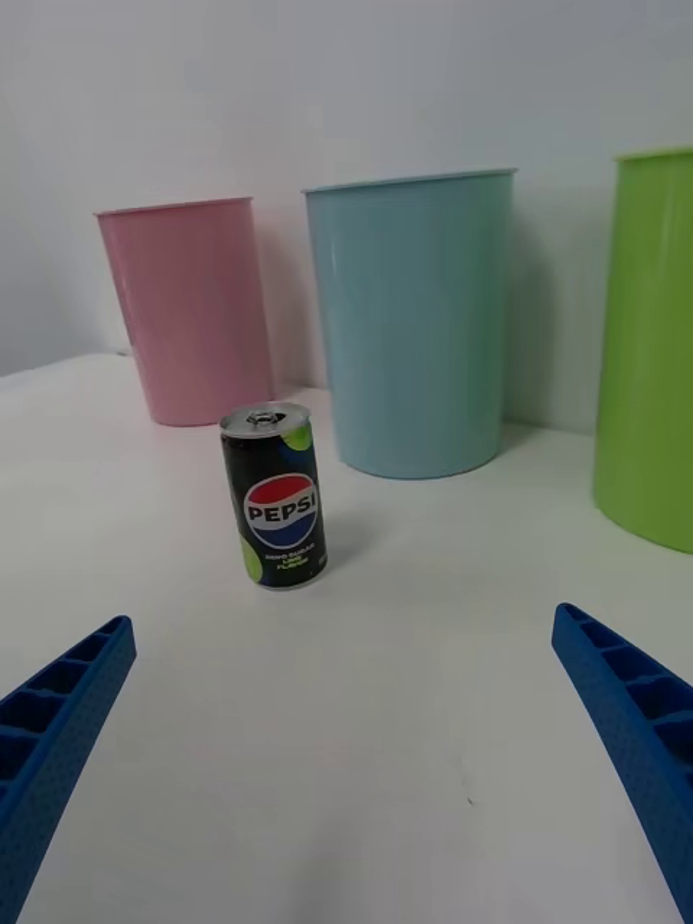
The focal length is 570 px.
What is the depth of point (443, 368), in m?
0.42
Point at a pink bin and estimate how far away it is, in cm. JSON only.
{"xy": [191, 296], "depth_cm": 56.2}
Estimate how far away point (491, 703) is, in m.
0.26
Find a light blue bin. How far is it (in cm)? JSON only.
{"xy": [412, 303], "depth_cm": 40.2}
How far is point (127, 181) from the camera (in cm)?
77.1
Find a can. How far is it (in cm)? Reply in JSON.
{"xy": [270, 464], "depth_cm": 31.1}
